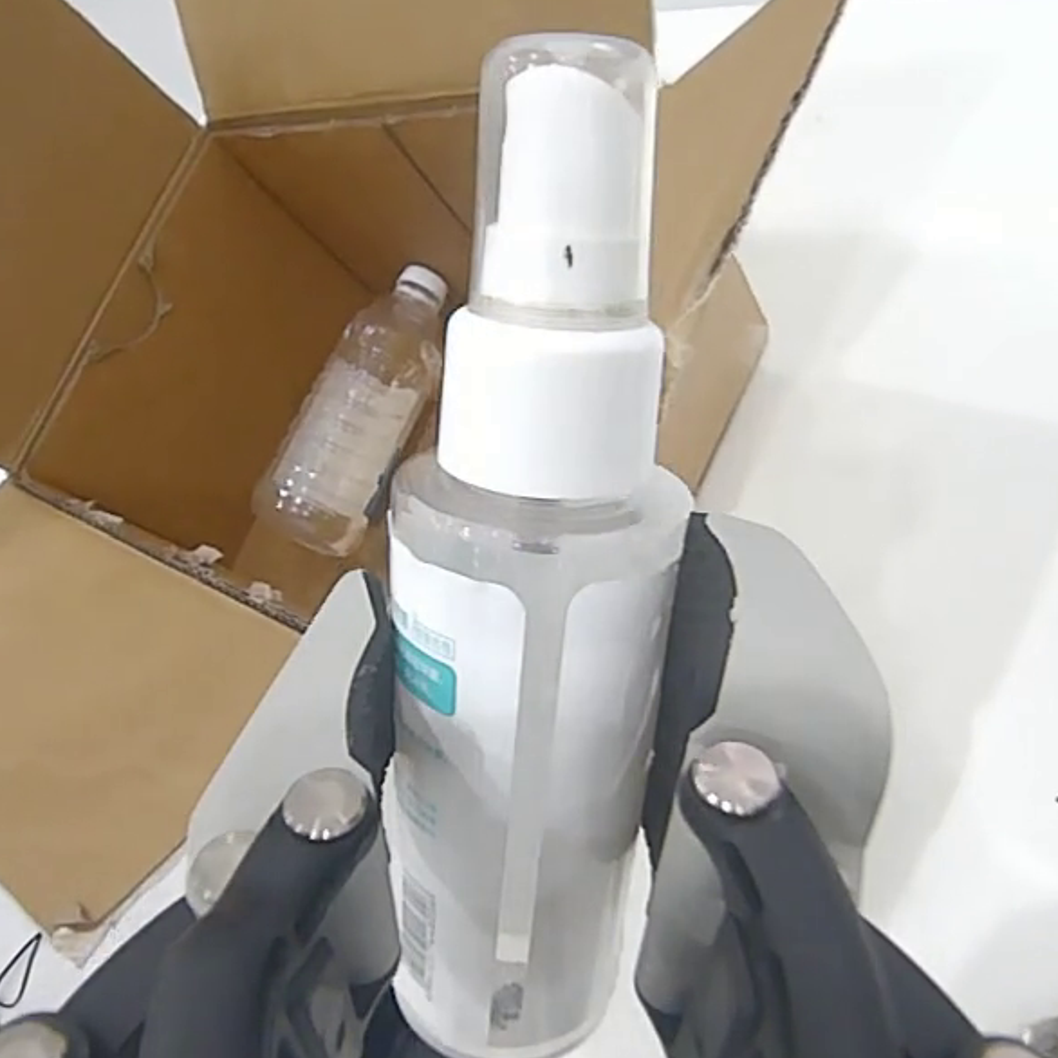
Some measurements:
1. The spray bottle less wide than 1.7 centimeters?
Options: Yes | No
No
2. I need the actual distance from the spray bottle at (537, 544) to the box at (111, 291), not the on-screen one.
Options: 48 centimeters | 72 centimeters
48 centimeters
